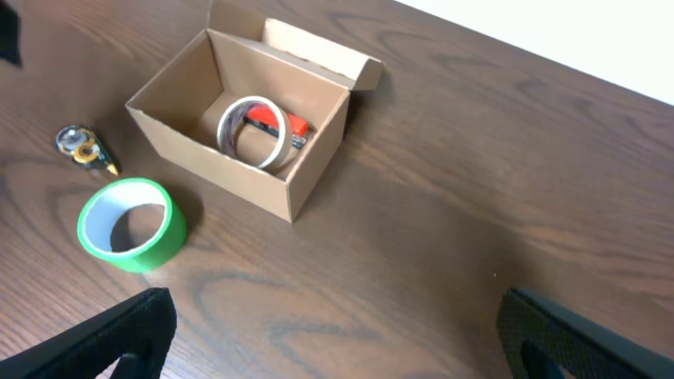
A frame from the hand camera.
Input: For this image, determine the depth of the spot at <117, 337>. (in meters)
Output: 0.073m or so.
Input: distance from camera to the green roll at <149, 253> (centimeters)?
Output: The depth is 33.4cm.
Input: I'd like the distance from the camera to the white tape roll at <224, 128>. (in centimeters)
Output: 41.7cm.
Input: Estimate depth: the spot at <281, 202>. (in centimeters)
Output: I'd estimate 35.4cm.
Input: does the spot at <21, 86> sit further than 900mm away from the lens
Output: Nope
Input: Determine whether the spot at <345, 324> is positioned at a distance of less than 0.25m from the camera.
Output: Nope
